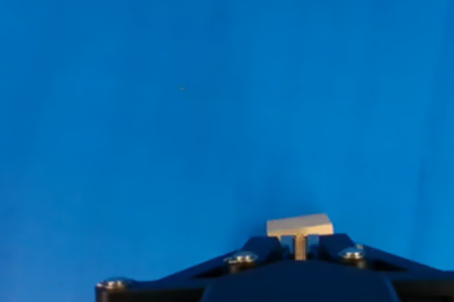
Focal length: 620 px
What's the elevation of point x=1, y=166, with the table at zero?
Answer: It's 0.000 metres up.
